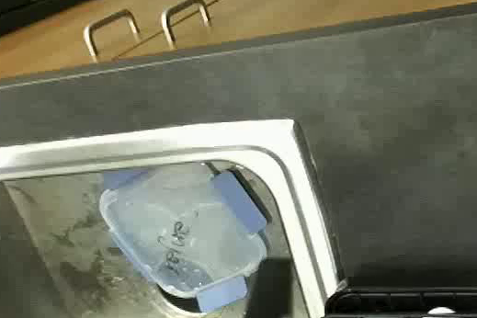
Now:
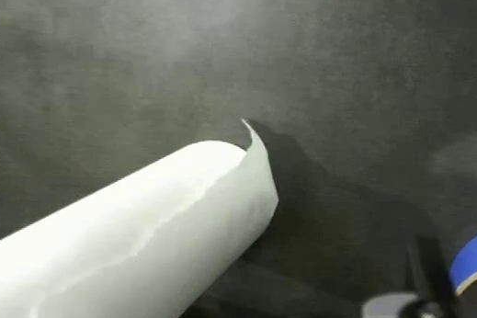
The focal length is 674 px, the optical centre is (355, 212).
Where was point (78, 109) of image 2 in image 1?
out of view
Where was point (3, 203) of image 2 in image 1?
[436, 229]
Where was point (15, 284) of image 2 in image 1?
out of view
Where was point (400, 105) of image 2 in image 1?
out of view
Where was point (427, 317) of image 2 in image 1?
on the gripper
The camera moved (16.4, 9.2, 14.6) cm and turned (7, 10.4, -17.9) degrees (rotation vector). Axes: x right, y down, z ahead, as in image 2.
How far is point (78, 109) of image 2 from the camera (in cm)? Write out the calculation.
Same point in image 1: out of view, so can't triangulate
Depth by eye ≈ 38.2 cm
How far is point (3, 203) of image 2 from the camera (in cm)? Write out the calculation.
Same point in image 1: (436, 229)
Lens distortion: small
With the camera's turn undone = (436, 229) rotated by (-7, -10.4, 17.9) degrees = (293, 316)
Disparity in x = 293 - 3 = 290 px
Pixels from centre = 293 - 355 = -62 px
Depth = (focal length * move right - pixels from centre * move ahead) / disparity = (674 * 16.4 - (-62) * 14.6) / 290 = (11053.6 - (-905.2)) / 290 = 11958.8 / 290 = 41.2 cm
